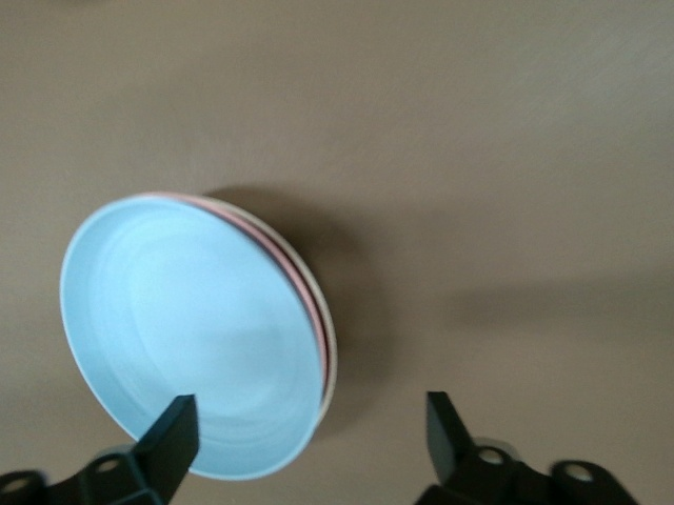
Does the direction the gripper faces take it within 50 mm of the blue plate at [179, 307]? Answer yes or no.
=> No.
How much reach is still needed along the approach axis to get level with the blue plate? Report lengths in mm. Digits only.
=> 126
